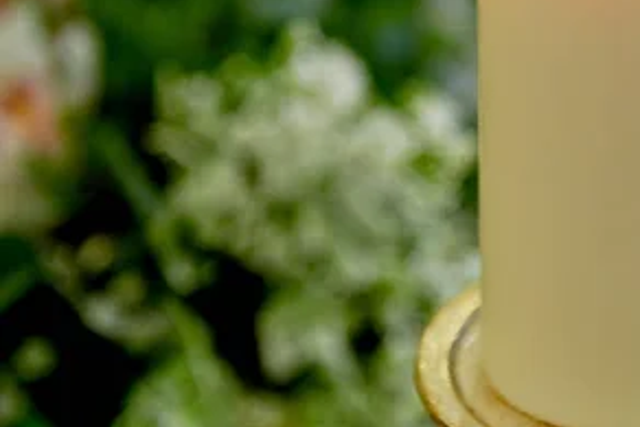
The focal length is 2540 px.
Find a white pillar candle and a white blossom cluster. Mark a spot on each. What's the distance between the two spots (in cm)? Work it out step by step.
White pillar candle: pixel (623, 110), depth ≈ 57.8 cm
White blossom cluster: pixel (314, 180), depth ≈ 82.9 cm
Difference in the image plane ≈ 8.6 cm
Depth difference = 82.9 − 57.8 = 25.1 cm
Straight-line distance = √(difference in the image plane² + depth difference²) = √(8.6² + 25.1²) = 26.5 cm
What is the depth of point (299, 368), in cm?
83.6
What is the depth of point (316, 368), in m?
0.837
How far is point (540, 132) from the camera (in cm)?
58.7
